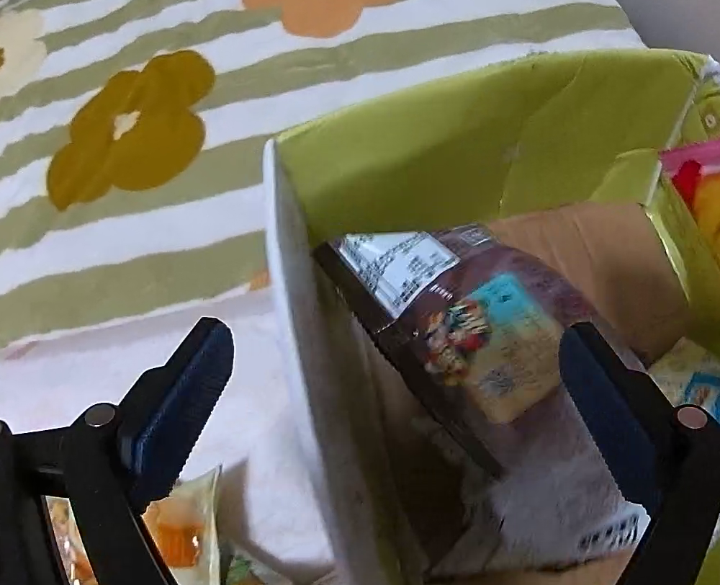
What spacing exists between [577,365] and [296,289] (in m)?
0.10

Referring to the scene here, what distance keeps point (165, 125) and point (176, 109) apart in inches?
1.19

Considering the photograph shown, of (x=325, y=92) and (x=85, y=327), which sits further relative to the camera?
(x=325, y=92)

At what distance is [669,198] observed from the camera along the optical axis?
243 millimetres

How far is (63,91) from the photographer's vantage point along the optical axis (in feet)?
1.91

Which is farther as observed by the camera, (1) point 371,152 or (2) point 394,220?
(2) point 394,220

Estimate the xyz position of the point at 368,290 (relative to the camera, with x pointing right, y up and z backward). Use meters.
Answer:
(0.004, 0.001, -0.196)

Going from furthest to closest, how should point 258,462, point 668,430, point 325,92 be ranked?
1. point 325,92
2. point 258,462
3. point 668,430

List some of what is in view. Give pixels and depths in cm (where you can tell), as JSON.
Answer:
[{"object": "brown candy bag", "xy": [470, 326]}, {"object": "green box", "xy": [470, 124], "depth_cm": 19.0}, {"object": "flowered bed", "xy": [254, 16], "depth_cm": 59.6}]

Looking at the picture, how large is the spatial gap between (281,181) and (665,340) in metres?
0.26

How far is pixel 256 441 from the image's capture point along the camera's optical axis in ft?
0.83

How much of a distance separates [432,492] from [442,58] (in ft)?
1.83

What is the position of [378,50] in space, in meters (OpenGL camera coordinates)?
(0.023, 0.347, -0.571)

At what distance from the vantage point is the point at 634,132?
0.721ft

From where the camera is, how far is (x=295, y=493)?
0.800 feet

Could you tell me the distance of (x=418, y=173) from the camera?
0.20m

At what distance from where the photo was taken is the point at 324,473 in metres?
0.13

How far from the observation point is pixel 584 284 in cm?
26.0
